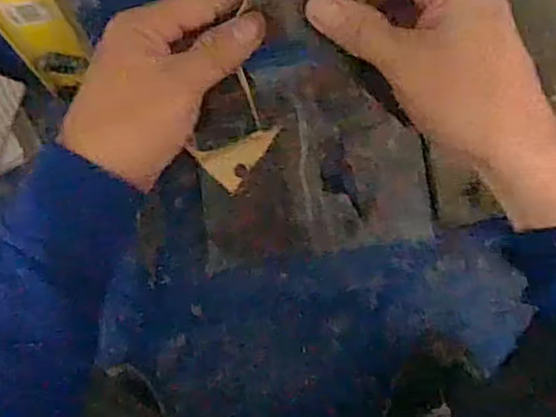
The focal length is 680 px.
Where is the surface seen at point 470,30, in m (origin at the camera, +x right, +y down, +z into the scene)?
(0.092, -0.086, 0.327)

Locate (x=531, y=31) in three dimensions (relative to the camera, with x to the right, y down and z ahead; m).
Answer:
(0.260, -0.184, 0.706)

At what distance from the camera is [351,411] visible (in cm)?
45.9

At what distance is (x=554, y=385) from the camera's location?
1.378 feet

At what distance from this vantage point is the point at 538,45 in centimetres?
71.0

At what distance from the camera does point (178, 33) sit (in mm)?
351

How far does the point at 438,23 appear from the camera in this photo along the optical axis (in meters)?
0.329

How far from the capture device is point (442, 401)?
17.64 inches

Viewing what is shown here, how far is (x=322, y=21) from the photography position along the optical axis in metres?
0.353

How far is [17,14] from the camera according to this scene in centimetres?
48.1

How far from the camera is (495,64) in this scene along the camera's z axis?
0.324m
